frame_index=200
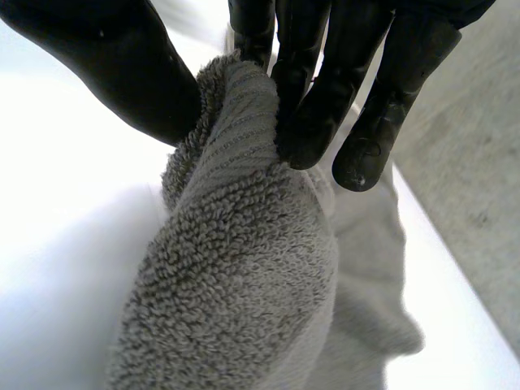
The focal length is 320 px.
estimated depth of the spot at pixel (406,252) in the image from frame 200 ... 477 mm
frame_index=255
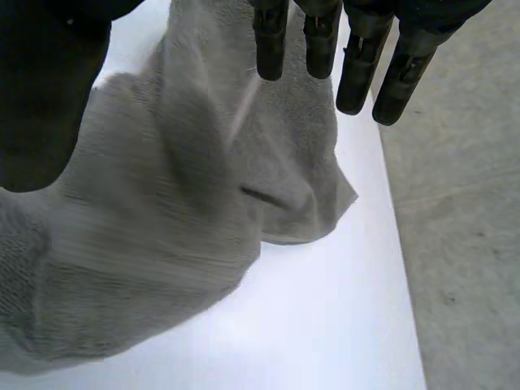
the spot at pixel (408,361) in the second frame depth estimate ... 574 mm
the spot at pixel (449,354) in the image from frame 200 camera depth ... 407 mm
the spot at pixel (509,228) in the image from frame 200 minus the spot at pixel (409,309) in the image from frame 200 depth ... 111 mm
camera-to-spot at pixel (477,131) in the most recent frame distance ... 655 mm
